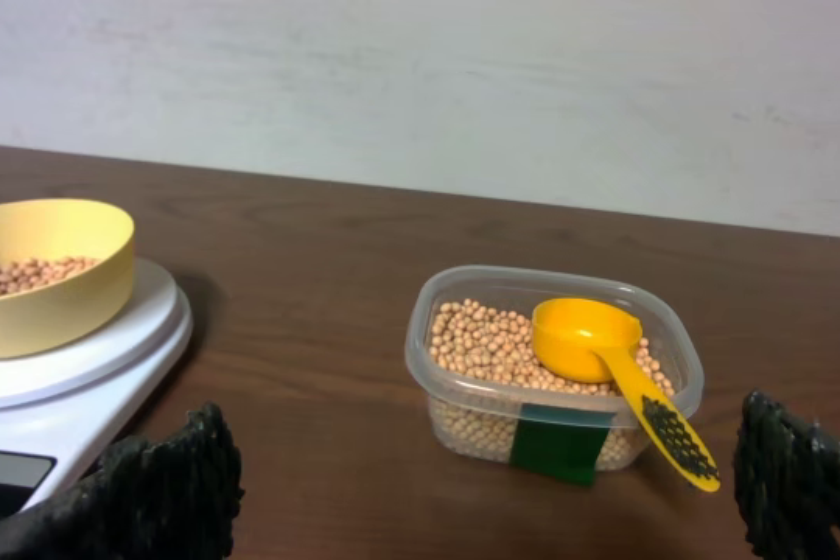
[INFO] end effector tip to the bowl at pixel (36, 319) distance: 27.3 centimetres
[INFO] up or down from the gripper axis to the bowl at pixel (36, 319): down
